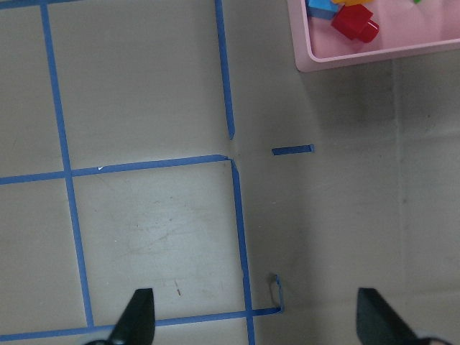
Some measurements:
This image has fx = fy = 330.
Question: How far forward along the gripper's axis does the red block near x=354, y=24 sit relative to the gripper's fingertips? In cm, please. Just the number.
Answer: 30.8

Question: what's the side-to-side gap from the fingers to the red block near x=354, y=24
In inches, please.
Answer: 5.8 right

